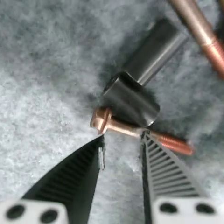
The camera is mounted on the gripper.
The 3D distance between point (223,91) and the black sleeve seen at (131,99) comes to 0.06 m.
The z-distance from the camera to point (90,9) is 0.12 m.
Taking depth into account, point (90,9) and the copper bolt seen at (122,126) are 0.07 m apart.
